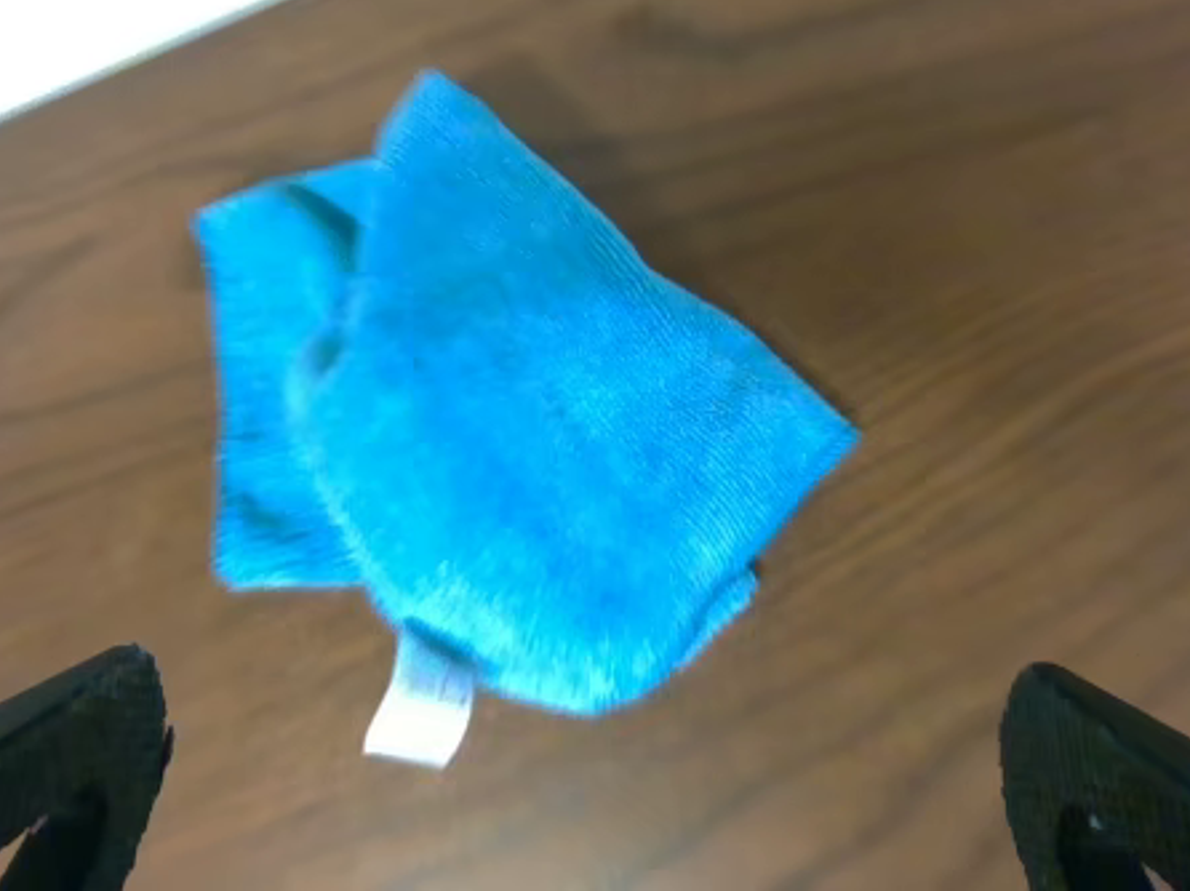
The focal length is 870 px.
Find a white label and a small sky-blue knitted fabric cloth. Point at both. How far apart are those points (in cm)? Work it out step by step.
White label: at (420, 718), depth: about 20.7 cm
Small sky-blue knitted fabric cloth: at (526, 449), depth: about 22.0 cm
Gap in the image plane: about 6.9 cm
Depth gap = 22.0 - 20.7 = 1.3 cm
Total distance = sqrt(gap in the image plane^2 + depth gap^2) = sqrt(6.9^2 + 1.3^2) = 7.0 cm
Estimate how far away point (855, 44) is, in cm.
27.7
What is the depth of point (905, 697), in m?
0.231
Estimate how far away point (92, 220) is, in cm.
31.2
